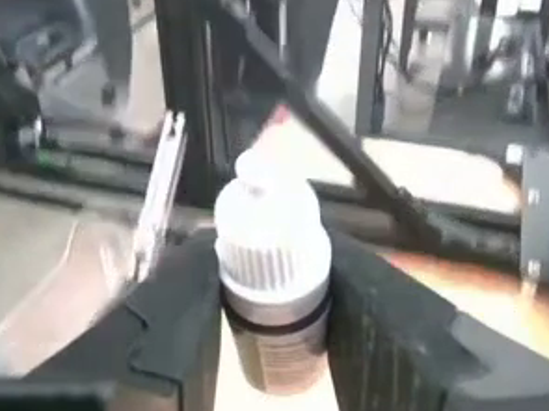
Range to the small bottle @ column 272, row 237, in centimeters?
8 centimeters

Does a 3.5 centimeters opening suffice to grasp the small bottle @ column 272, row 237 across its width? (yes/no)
yes

